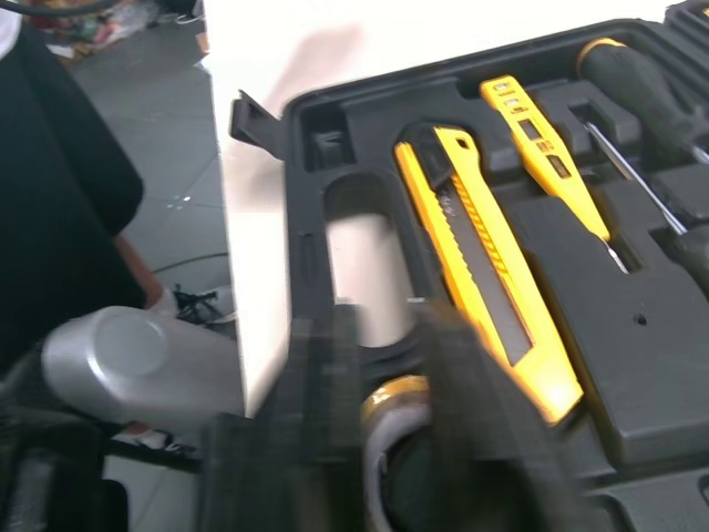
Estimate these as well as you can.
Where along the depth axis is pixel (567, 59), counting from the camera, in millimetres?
226 millimetres
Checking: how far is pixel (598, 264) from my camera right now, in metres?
0.148 metres
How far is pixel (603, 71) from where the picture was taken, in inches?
8.1 inches
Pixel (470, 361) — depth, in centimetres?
7.5 centimetres
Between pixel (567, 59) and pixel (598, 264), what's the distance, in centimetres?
13.5 centimetres
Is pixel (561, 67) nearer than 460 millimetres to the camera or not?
yes
